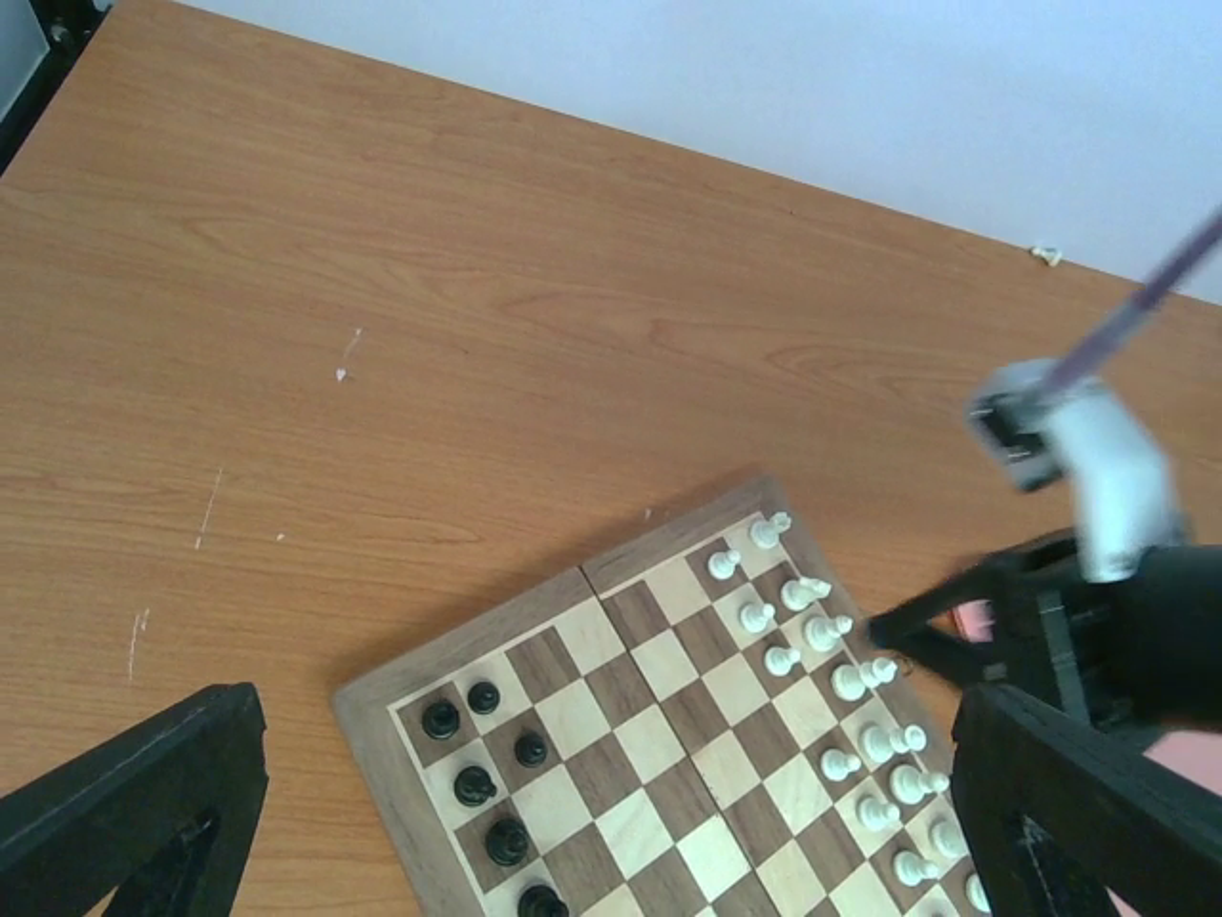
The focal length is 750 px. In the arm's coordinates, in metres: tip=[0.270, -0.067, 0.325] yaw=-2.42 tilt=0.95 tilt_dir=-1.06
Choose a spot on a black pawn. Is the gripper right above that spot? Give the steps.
Black pawn: pixel (506, 841)
Spot straight below the gripper: (435, 820)
Gap right in the picture ≈ 0.030 m
Gap up in the picture ≈ -0.009 m
Picture right, in the arm's axes = (cos(yaw), sin(yaw)) = (cos(-2.42), sin(-2.42)) = (-0.751, -0.661)
Picture up, in the arm's axes = (-sin(yaw), cos(yaw)) = (0.661, -0.751)
Move = gap right × picture right + gap up × picture up = 0.030 × (-0.751, -0.661) + (-0.009) × (0.661, -0.751) = (-0.028, -0.013) m
Goal = tip + move = (0.270, -0.067) + (-0.028, -0.013) = (0.242, -0.080) m
Length of the move = √((-0.028)² + (-0.013)²) = 0.031 m
Lined up (within 0.02 m)? 0.031 ≥ 0.02, so no
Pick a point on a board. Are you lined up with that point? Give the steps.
Board: pixel (680, 801)
Spot straight below the gripper: (435, 820)
Gap right in the picture ≈ 0.119 m
Gap up in the picture ≈ 0.010 m
Picture right, in the arm's axes = (cos(yaw), sin(yaw)) = (cos(-2.42), sin(-2.42)) = (-0.751, -0.661)
Picture up, in the arm's axes = (-sin(yaw), cos(yaw)) = (0.661, -0.751)
Move = gap right × picture right + gap up × picture up = 0.119 × (-0.751, -0.661) + 0.010 × (0.661, -0.751) = (-0.083, -0.086) m
Goal = tip + move = (0.270, -0.067) + (-0.083, -0.086) = (0.187, -0.153) m
Length of the move = √((-0.083)² + (-0.086)²) = 0.120 m
Lined up (within 0.02 m)? 0.120 ≥ 0.02, so no
